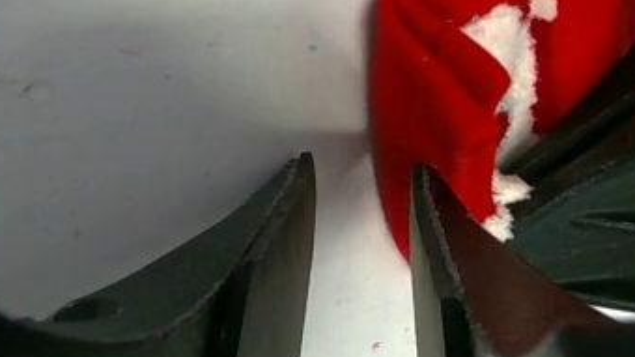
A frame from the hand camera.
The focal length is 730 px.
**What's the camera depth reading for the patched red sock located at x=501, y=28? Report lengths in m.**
0.164

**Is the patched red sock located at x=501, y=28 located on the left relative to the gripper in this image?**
No.

